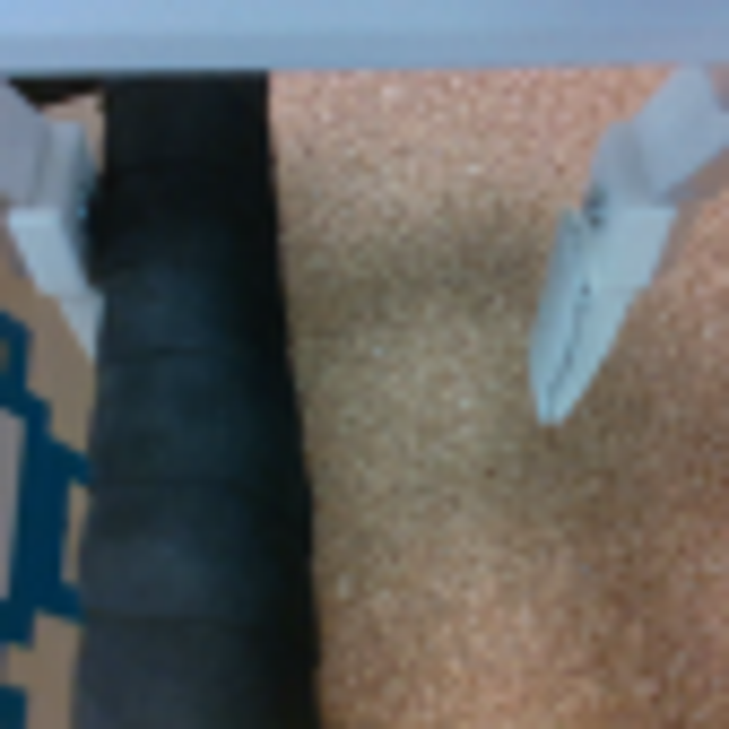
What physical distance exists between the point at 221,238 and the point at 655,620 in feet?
0.537

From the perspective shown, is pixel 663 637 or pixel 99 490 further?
pixel 663 637

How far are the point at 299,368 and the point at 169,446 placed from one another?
19.8 centimetres

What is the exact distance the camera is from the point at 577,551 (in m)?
0.254

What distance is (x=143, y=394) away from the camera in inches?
4.87

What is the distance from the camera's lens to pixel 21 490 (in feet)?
0.655

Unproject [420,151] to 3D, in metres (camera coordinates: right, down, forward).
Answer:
(0.017, -0.079, 0.337)

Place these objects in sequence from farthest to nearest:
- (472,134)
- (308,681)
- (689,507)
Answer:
(472,134) > (689,507) > (308,681)

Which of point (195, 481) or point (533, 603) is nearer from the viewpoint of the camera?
point (195, 481)

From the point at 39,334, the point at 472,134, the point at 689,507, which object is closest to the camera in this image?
the point at 39,334

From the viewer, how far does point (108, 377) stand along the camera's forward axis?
0.128 m

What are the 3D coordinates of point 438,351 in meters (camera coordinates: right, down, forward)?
(0.021, -0.005, 0.298)

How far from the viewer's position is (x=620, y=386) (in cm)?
26.9

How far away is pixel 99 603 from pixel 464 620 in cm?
16.3

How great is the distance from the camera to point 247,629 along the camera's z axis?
0.363 feet

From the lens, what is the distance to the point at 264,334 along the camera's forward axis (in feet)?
0.439

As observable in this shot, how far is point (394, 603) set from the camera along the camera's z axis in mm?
268

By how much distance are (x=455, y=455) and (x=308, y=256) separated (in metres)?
0.101

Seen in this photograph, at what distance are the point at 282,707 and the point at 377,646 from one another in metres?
0.161

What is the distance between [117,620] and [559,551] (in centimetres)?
16.8

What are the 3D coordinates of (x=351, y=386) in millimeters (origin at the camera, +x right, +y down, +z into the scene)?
(-7, 7, 305)

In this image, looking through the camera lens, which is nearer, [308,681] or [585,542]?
[308,681]

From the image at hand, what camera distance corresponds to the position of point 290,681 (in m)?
0.112
